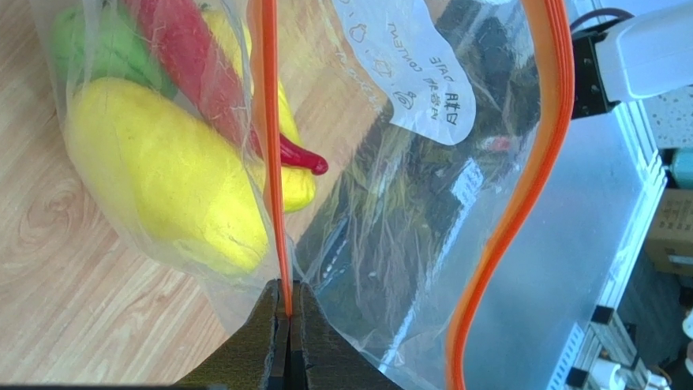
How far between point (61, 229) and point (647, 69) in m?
0.420

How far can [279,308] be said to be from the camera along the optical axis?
11.8 centimetres

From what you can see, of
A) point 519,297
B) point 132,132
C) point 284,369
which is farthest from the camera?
point 519,297

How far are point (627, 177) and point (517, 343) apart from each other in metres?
0.372

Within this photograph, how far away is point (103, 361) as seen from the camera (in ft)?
1.018

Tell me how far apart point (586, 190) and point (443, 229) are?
1.157 ft

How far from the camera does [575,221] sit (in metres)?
0.754

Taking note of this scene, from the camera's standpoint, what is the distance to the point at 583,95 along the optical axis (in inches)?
17.18

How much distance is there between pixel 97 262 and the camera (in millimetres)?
305

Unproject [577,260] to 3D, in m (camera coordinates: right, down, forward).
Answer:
(0.330, 0.095, 0.770)

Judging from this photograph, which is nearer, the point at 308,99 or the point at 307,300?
the point at 307,300

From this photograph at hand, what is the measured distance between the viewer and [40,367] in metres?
0.284

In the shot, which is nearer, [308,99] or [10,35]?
[10,35]

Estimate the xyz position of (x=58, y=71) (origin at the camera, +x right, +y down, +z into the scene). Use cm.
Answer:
(-16.3, -7.0, 27.8)

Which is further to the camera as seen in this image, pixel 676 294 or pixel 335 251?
pixel 676 294

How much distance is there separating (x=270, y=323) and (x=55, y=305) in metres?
0.247

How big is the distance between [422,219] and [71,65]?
1.085ft

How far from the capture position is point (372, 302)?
0.466 metres

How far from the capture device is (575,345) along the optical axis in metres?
0.786

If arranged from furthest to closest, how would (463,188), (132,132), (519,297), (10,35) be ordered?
(519,297) → (463,188) → (10,35) → (132,132)

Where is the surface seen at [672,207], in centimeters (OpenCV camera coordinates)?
(185.9, 7.9, 314.4)

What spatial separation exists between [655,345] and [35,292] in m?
3.882

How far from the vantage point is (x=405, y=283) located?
490 millimetres
